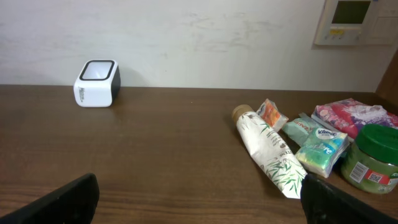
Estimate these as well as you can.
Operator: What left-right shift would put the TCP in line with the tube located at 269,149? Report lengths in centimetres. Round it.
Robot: Best guess: 12 centimetres to the right.
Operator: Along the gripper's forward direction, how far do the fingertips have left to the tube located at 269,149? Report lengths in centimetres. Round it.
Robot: Estimated 21 centimetres.
